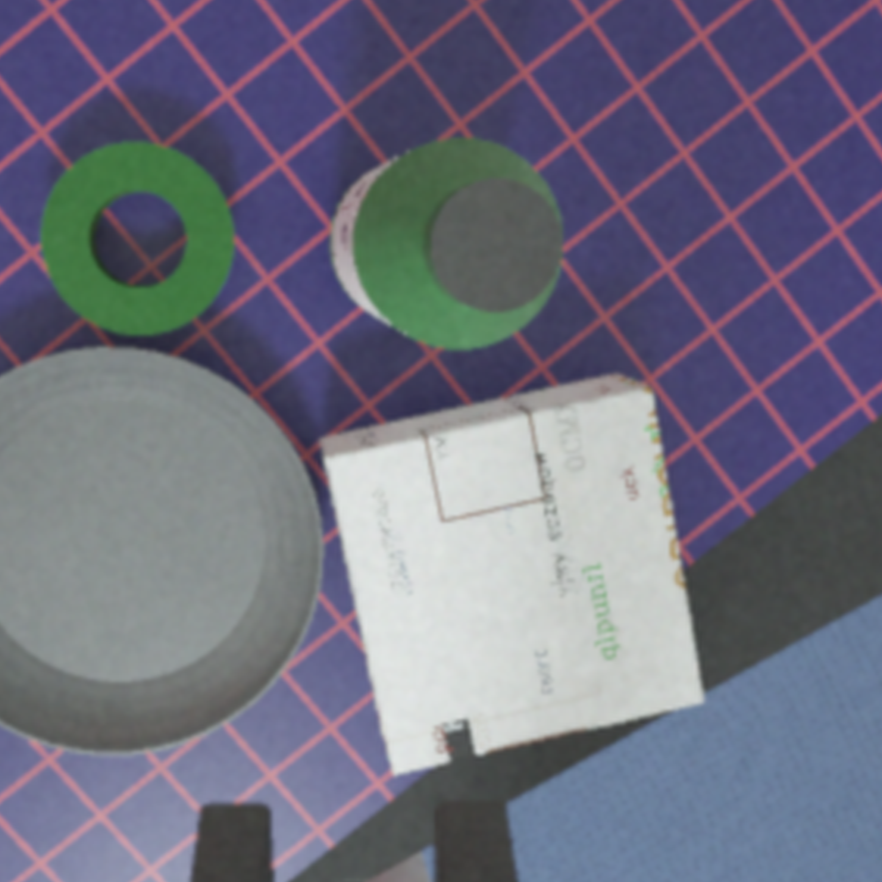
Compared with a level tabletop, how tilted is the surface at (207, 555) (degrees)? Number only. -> 0
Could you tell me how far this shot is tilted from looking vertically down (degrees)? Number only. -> 13
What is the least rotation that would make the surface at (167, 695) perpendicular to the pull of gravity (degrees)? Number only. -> 38
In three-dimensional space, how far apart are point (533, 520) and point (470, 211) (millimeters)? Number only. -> 158
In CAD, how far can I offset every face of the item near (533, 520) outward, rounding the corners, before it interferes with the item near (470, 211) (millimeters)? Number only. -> 34
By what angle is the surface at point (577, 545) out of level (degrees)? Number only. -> 0
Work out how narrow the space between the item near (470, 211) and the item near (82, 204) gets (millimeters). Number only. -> 33
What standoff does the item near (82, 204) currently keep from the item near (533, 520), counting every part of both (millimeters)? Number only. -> 61
